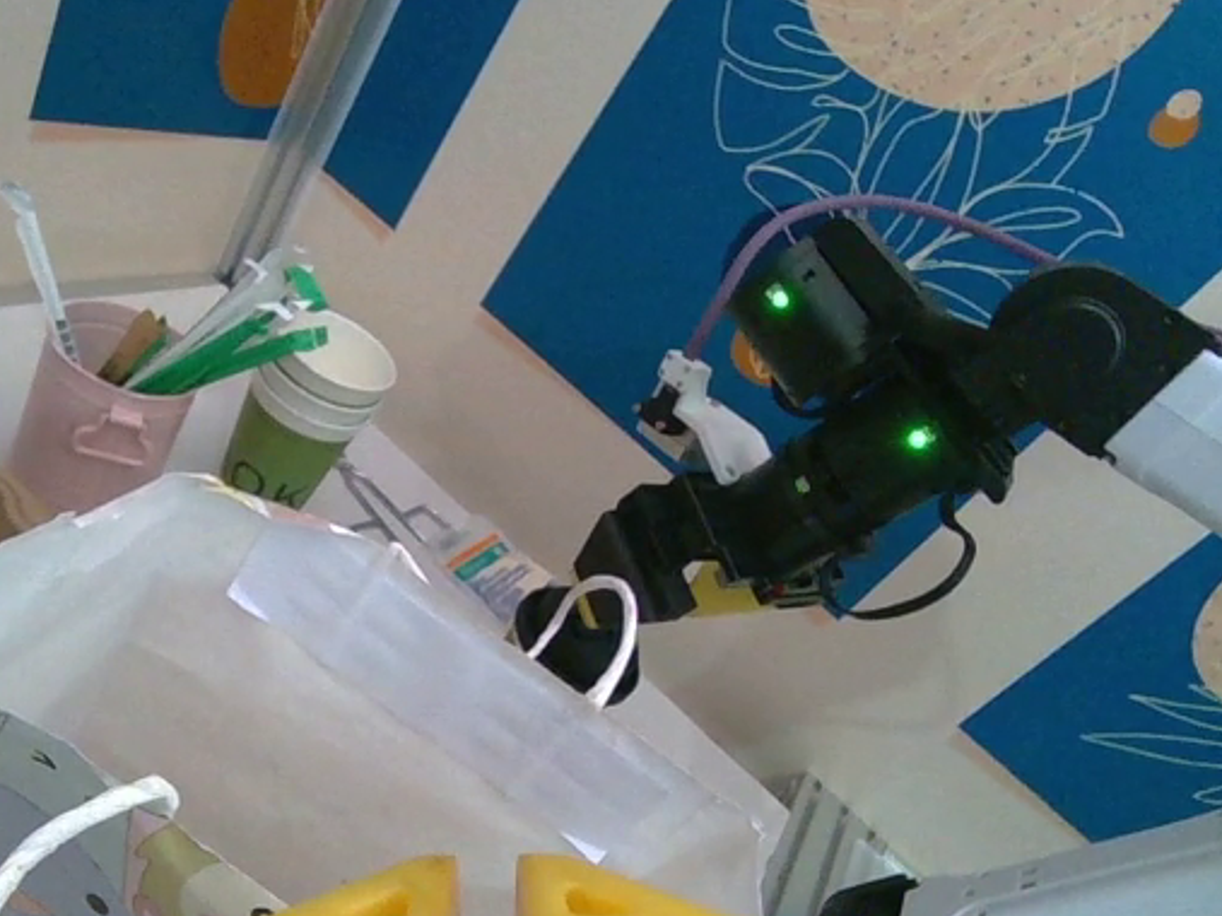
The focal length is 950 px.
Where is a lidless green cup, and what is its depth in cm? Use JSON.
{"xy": [312, 401], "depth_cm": 60.8}
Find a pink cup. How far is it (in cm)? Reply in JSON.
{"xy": [92, 442], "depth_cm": 54.5}
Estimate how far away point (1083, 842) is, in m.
0.743
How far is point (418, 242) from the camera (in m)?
0.876
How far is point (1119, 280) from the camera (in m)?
0.342
